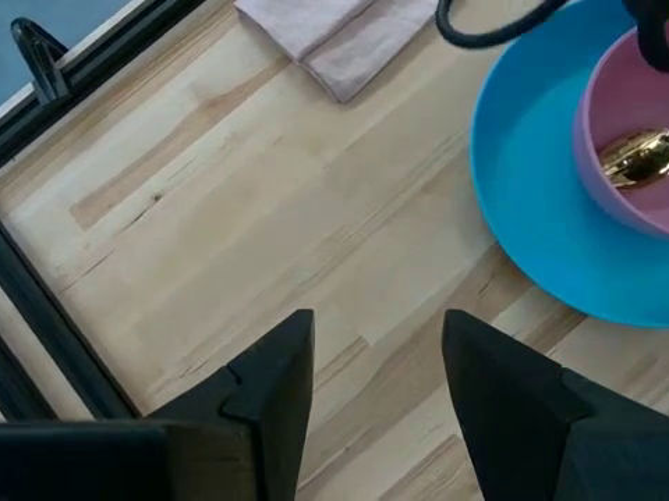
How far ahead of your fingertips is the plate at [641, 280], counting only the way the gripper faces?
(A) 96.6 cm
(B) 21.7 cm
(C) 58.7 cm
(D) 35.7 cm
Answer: B
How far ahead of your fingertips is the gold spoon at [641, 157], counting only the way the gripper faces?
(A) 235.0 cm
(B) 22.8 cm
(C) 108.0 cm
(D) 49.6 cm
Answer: B
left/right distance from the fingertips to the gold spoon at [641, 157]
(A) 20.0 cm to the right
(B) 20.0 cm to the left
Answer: A
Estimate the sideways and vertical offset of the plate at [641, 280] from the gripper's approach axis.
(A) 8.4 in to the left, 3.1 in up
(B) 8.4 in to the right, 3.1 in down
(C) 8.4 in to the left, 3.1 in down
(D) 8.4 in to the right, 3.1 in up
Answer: B
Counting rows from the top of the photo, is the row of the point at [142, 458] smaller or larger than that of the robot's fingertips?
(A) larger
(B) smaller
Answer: A
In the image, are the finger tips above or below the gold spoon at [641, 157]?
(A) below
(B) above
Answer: A
